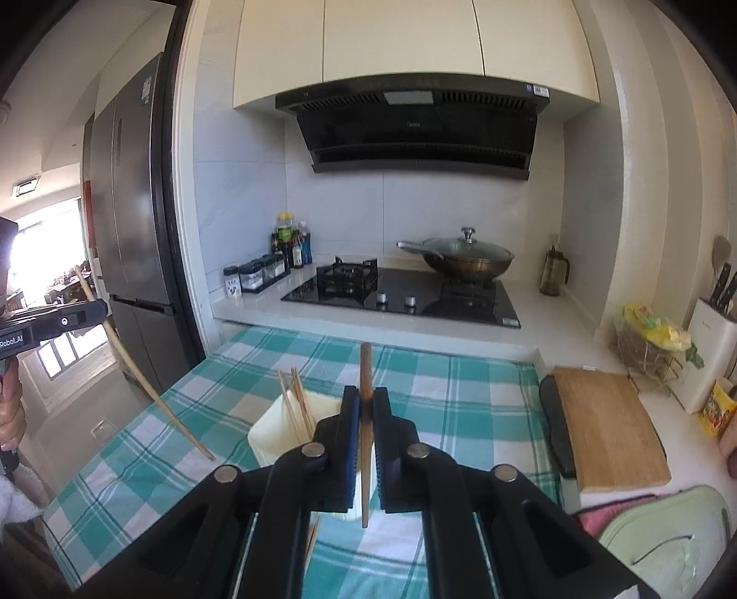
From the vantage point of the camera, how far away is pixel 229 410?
1.705 ft

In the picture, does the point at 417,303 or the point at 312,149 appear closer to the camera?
the point at 417,303

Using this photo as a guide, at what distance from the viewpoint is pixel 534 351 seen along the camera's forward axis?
23.94 inches

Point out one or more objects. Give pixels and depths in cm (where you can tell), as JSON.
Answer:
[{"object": "cream holder", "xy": [277, 429], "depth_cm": 37.1}, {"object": "darker chopstick", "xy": [365, 369]}]

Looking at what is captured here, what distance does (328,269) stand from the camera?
39.79 inches

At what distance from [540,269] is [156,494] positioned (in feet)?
4.604

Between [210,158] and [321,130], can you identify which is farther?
[321,130]

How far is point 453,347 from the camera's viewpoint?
0.677m

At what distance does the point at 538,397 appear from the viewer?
517 millimetres

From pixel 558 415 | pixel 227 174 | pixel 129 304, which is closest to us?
pixel 558 415

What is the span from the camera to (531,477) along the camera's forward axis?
0.350 meters

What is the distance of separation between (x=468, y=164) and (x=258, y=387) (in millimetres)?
986

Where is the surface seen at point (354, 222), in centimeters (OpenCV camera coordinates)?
(-3.9, -42.5, 119.9)

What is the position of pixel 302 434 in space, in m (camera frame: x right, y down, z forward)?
(-0.088, 0.167, 0.380)

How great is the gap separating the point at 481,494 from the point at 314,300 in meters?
0.847

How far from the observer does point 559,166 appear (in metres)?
0.817

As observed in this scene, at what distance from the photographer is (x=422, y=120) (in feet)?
2.569

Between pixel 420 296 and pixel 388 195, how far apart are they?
0.496m
